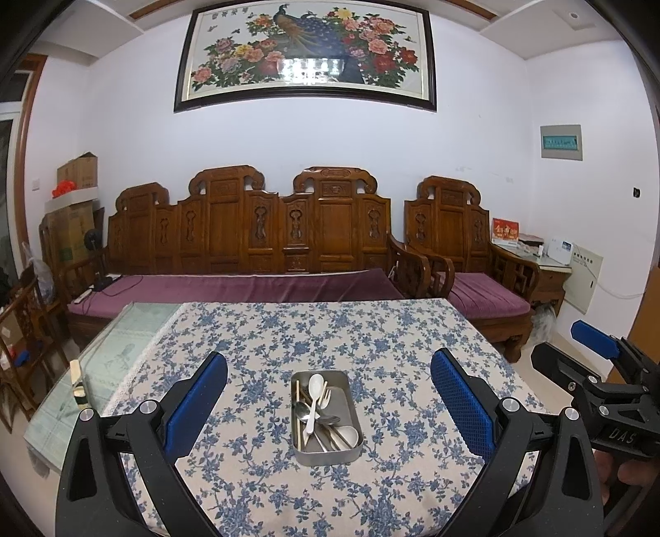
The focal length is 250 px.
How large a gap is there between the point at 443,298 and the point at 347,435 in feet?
2.90

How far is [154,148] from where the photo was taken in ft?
4.29

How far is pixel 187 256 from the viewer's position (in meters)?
1.49

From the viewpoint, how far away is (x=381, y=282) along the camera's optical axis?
1.40 metres

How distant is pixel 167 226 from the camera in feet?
4.75

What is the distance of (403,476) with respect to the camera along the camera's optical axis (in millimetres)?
335

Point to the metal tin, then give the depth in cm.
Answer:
(326,417), 43.0 cm

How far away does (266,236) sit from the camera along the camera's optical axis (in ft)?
4.98

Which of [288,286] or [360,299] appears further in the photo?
[288,286]

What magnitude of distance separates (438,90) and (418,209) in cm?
93.8

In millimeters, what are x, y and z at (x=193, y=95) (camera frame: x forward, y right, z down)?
(1194, -930, -1262)

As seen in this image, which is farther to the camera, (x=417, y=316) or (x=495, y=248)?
(x=495, y=248)

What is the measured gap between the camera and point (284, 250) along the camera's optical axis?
60.30 inches

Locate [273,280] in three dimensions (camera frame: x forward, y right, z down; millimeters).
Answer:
(1413, -319, -5)

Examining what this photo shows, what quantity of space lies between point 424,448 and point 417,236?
1420mm

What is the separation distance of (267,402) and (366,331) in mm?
389

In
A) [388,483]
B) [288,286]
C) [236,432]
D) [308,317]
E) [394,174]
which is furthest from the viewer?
[394,174]

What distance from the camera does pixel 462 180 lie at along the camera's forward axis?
154.1 cm
